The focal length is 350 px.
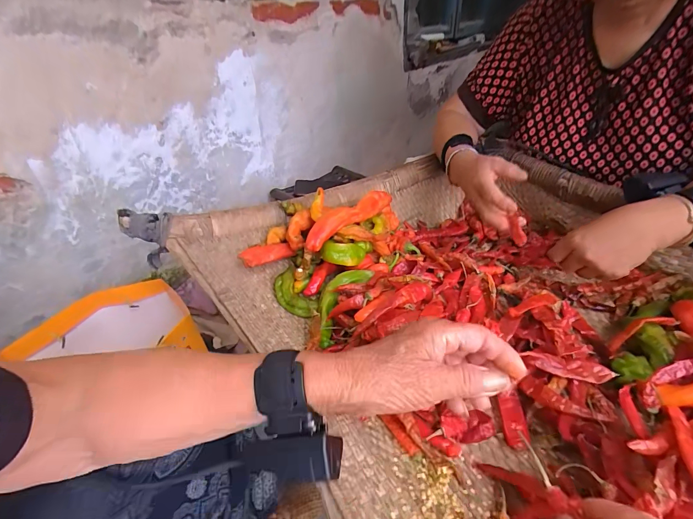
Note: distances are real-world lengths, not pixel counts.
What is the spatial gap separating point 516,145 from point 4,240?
91.0cm

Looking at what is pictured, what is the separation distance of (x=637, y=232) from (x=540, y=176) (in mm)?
231

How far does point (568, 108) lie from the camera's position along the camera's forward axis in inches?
22.28

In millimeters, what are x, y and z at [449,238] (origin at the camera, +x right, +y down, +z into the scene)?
(174, -36, 583)

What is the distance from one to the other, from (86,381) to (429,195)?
0.572 metres

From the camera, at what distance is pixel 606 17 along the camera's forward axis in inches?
19.66

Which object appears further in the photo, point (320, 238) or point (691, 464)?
point (320, 238)

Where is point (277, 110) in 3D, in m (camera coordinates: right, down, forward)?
(-0.177, -0.385, 0.896)

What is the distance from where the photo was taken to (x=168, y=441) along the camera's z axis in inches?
9.85

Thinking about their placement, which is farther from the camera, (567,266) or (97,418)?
(567,266)

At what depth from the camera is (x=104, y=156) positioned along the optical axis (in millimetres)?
658

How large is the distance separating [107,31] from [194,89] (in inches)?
7.76

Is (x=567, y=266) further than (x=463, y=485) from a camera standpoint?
Yes

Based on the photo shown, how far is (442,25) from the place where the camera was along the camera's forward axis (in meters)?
1.134

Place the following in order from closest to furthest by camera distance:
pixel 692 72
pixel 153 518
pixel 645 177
pixel 153 518 → pixel 645 177 → pixel 692 72

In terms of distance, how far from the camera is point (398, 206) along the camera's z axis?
62.5 cm

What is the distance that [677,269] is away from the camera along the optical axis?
484mm

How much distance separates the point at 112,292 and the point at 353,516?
2.105 ft

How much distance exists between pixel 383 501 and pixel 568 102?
0.627m

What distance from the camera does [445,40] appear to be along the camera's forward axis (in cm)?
118.9

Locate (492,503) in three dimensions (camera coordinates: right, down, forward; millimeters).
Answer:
(121, 203, 288)

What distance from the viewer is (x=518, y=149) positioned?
62.3 centimetres

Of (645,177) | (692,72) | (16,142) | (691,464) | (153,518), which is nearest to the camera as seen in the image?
(691,464)
